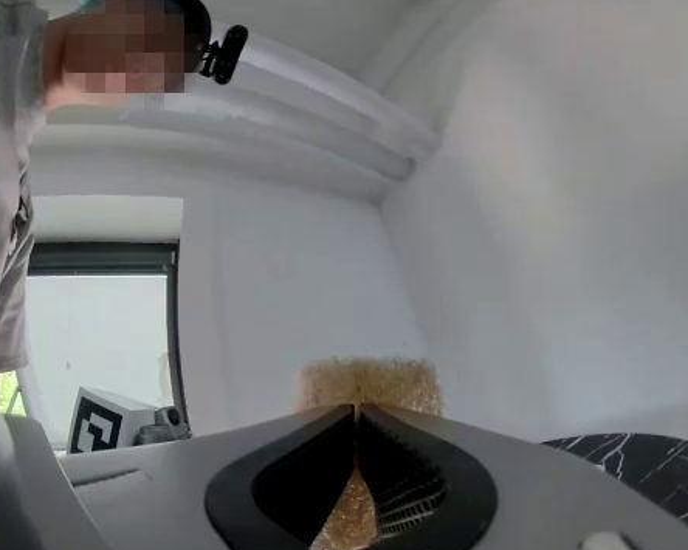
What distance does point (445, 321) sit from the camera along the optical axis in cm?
106.5

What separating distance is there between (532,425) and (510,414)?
0.103 meters

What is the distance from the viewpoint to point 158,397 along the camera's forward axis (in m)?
0.746

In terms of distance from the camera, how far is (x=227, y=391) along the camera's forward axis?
585 mm

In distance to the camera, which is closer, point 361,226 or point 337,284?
point 337,284

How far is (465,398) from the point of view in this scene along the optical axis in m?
0.942

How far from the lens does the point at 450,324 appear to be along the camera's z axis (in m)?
1.044

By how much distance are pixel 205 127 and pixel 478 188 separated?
1121 millimetres

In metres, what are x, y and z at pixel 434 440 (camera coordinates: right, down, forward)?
(0.030, 0.055, 0.064)

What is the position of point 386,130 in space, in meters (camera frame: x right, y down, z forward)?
(0.193, -0.681, 1.005)

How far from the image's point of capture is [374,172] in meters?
1.218

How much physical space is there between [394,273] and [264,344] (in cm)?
78.6

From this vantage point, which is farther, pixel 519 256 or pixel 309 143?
pixel 309 143

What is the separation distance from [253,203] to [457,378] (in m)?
1.216

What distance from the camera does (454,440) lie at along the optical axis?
2.43 inches

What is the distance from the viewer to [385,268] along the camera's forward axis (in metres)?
1.217

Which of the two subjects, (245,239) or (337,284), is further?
(337,284)

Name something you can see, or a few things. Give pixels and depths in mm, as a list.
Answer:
- tan scrub sponge (371,381): 112 mm
